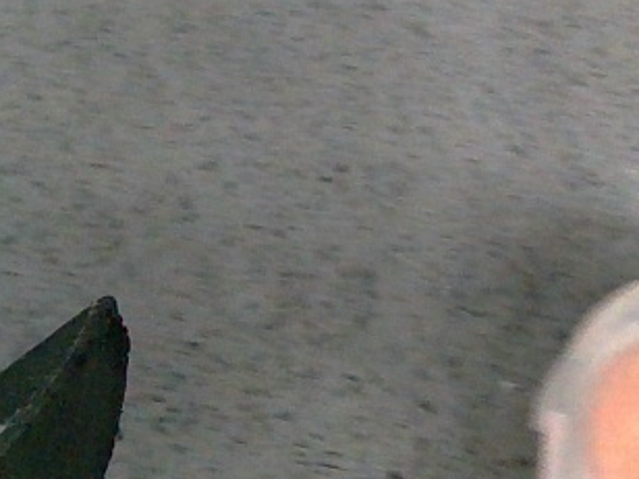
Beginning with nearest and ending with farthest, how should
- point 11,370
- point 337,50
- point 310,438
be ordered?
point 11,370
point 310,438
point 337,50

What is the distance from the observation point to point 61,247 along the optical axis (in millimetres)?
231

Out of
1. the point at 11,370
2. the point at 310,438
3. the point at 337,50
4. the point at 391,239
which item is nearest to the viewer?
the point at 11,370

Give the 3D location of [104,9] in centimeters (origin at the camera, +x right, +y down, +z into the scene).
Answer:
(-6.8, -7.4, 26.4)

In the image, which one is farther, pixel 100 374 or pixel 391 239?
pixel 391 239

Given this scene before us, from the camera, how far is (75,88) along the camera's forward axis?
0.828ft

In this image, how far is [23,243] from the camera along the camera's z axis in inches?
9.11

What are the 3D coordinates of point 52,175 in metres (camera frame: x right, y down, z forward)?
(-0.075, -0.019, 0.240)

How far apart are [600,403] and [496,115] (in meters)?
0.117

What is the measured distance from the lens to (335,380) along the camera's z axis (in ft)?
0.705

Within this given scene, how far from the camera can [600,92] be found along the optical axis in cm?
24.9

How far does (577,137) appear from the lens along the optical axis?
0.794ft

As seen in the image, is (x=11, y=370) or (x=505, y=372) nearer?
(x=11, y=370)

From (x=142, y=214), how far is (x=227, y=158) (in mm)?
29

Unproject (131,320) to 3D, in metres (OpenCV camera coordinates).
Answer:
(-0.048, 0.020, 0.223)

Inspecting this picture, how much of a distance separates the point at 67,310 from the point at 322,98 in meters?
0.093

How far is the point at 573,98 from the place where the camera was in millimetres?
248

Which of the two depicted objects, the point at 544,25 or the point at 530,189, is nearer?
the point at 530,189

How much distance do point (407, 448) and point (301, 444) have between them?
0.026m

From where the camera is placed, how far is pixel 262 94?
0.251 m

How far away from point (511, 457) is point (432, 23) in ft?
0.442

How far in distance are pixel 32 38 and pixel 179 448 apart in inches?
5.34

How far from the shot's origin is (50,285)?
0.744 feet
